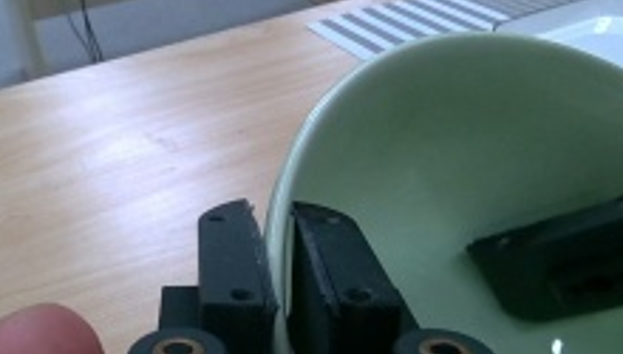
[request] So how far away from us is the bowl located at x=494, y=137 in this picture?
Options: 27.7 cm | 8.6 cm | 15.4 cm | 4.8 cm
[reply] 15.4 cm
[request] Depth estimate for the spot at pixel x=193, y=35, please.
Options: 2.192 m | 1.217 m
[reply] 2.192 m
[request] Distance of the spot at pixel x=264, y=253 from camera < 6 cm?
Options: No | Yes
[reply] No
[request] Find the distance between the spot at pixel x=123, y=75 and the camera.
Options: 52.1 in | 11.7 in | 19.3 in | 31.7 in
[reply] 19.3 in
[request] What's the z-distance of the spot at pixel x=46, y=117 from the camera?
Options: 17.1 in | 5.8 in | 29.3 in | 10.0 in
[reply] 17.1 in
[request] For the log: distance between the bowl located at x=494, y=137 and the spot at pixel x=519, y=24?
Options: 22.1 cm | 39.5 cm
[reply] 39.5 cm
